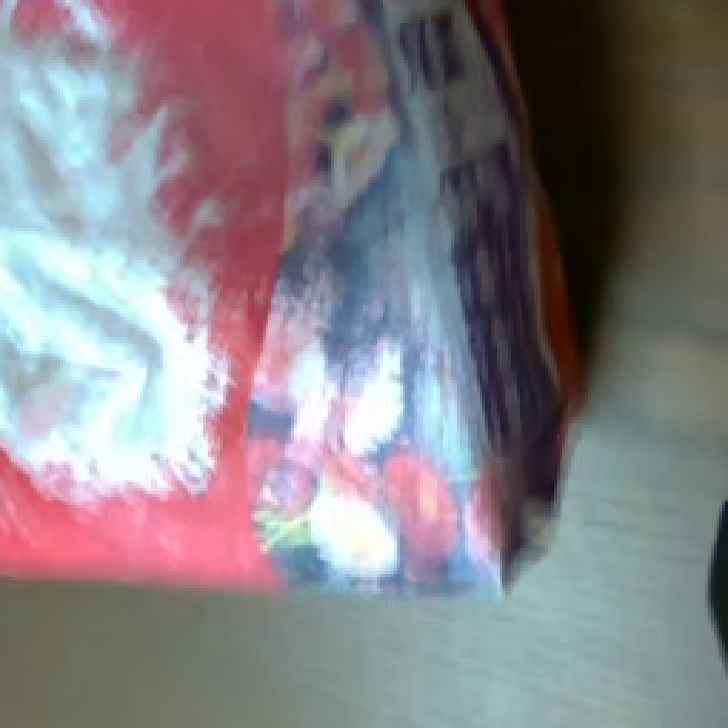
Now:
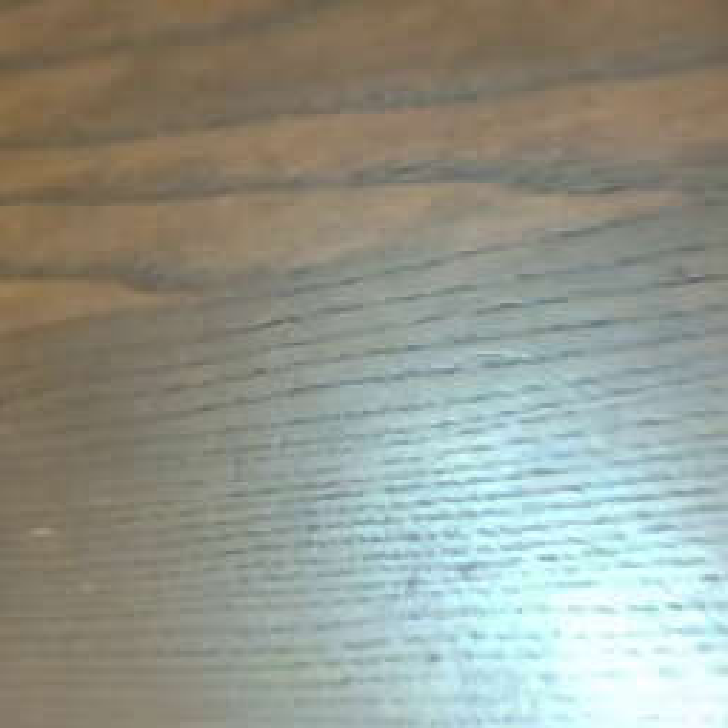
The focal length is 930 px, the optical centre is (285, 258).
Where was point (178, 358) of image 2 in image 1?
hidden
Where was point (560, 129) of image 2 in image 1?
hidden
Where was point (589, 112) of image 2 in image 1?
hidden
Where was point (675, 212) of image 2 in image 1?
hidden
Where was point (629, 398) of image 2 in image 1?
hidden
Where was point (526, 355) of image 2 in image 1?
hidden
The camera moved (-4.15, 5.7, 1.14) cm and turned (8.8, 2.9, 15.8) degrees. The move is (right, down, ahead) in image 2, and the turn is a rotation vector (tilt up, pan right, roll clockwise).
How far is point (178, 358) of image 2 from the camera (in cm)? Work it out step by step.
Same point in image 1: hidden, so can't triangulate
Depth by eye ≈ 20.9 cm
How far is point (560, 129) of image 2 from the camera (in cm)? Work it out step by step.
Same point in image 1: hidden, so can't triangulate
Depth by eye ≈ 17.1 cm
